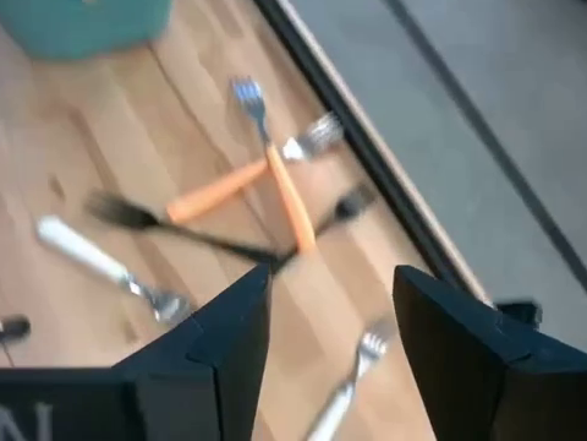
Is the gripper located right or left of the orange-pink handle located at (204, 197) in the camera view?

right

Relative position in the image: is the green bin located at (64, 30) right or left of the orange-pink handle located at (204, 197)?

left

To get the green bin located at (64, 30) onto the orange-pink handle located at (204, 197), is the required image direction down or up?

down

